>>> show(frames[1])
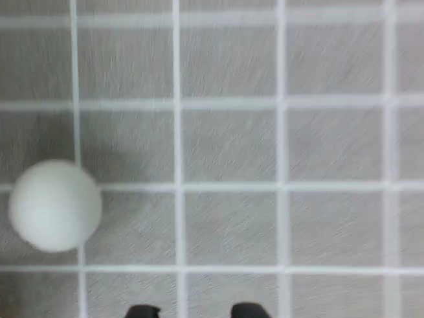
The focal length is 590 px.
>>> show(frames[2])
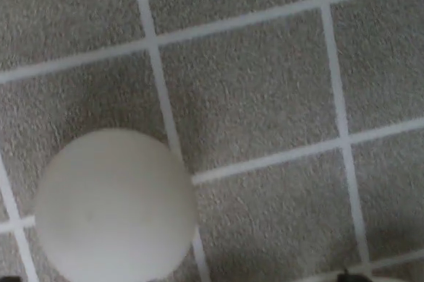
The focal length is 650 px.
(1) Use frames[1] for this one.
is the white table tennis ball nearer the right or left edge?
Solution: Left.
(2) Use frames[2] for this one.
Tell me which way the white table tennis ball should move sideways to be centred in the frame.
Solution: Right.
